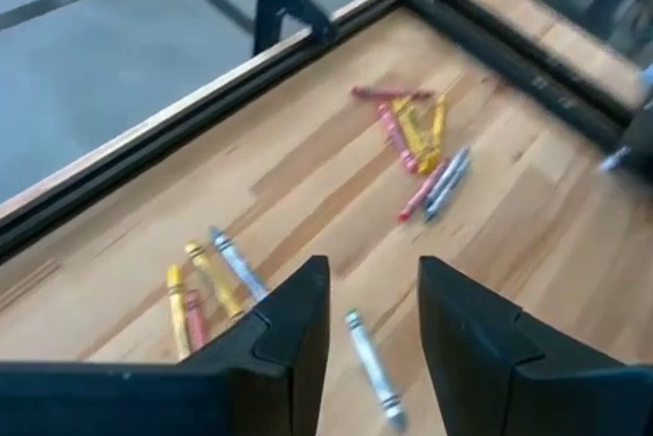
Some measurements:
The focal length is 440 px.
Compared with the jaws, the grey crayon near (242, 268) is off to the left.
In the photo, the pink crayon near (433, 178) is found to the right of the gripper.
Lining my fingers up with the yellow crayon near (208, 272) takes a sideways move of 109 mm left.
The z-distance from the camera to the yellow crayon near (208, 272) is 337 mm.
